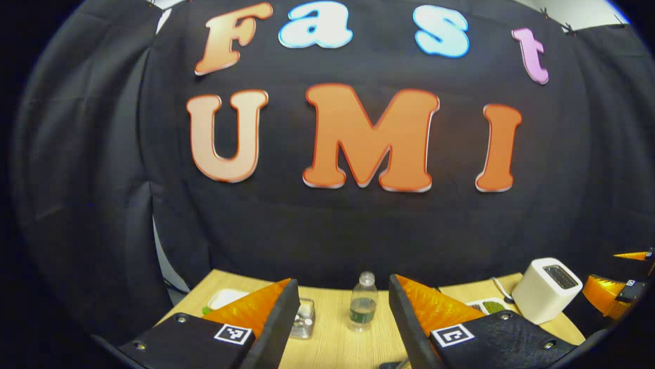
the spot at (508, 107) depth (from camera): 17 inches
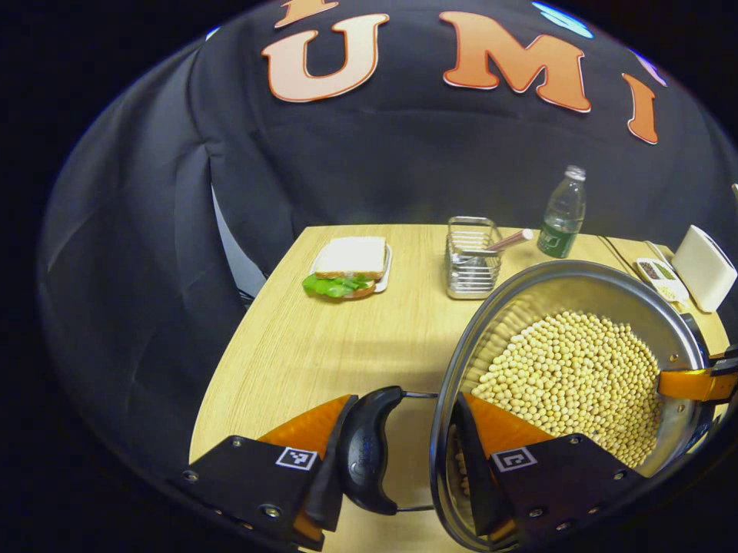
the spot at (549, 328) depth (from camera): 6 inches
